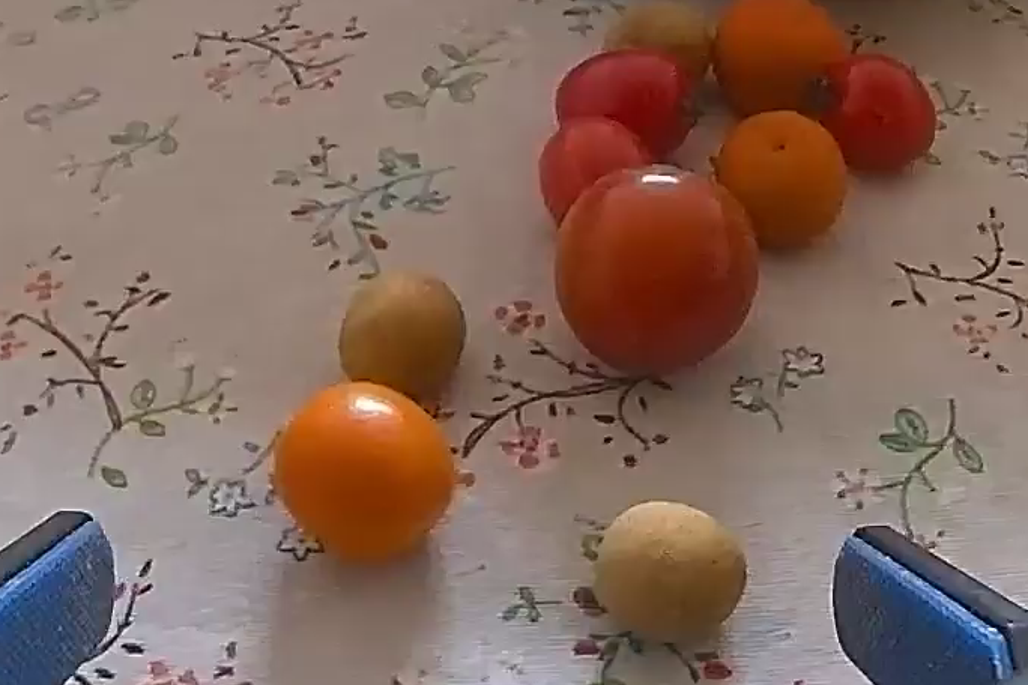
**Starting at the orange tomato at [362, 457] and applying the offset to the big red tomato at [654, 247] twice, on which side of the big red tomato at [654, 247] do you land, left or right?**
Right.

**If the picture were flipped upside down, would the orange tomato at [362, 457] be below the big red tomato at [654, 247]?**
No.

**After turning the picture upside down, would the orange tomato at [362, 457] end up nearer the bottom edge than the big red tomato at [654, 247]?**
No.

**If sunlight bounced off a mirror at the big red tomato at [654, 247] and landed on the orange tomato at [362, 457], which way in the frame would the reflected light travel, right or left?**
Left.

